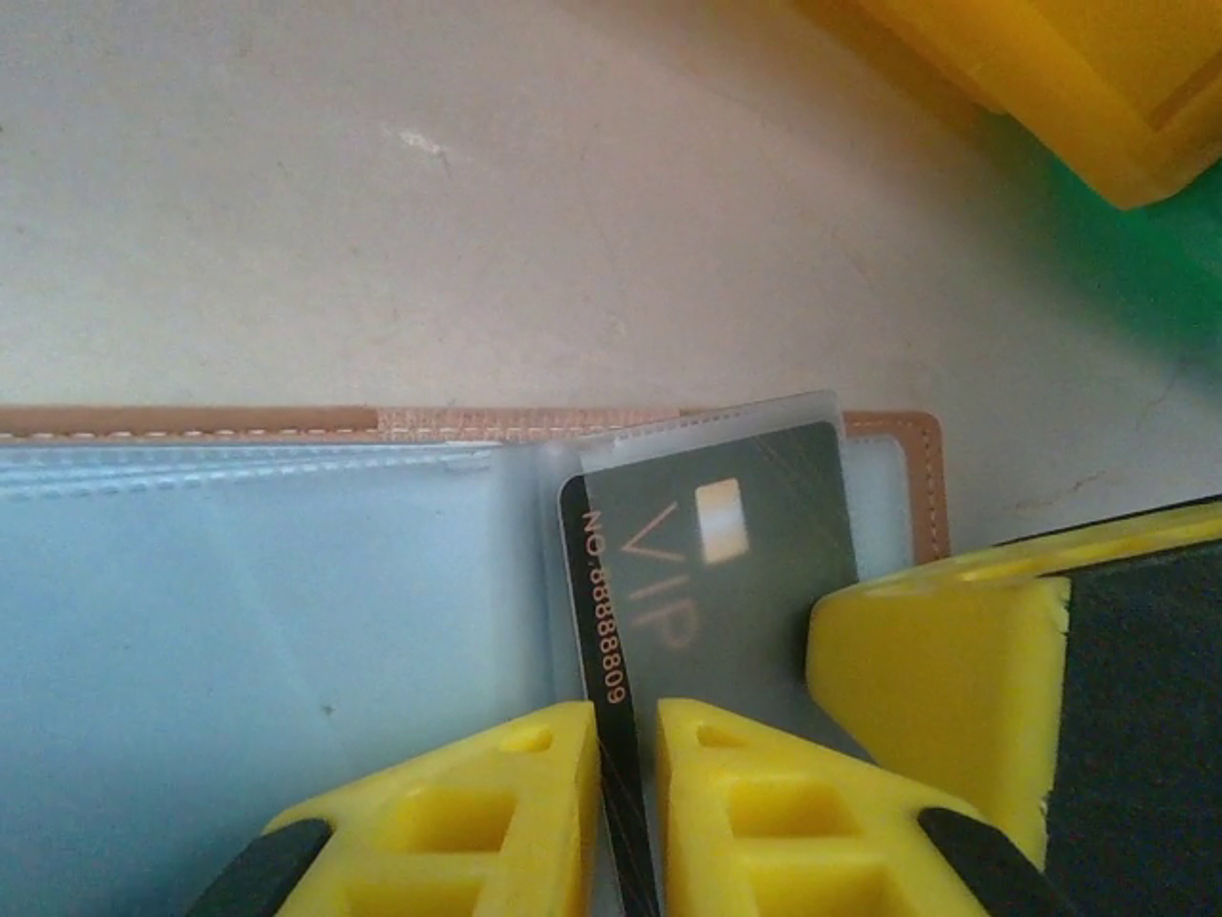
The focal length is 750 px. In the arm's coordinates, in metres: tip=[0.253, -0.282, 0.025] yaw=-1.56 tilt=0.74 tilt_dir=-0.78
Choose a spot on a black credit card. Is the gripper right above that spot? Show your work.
Black credit card: pixel (736, 554)
Spot straight below the gripper: (610, 730)
Offset right in the image ≈ 0.022 m
Offset up in the image ≈ 0.022 m
Image right, in the arm's axes = (cos(yaw), sin(yaw)) = (cos(-1.56), sin(-1.56)) = (0.011, -1.000)
Image up, in the arm's axes = (-sin(yaw), cos(yaw)) = (1.000, 0.011)
Move = offset right × image right + offset up × image up = 0.022 × (0.011, -1.000) + 0.022 × (1.000, 0.011) = (0.022, -0.022) m
Target = tip + move = (0.253, -0.282) + (0.022, -0.022) = (0.275, -0.304) m
Distance to move = √(0.022² + (-0.022)²) = 0.031 m
Lined up (within 0.02 m)? 0.031 ≥ 0.02, so no
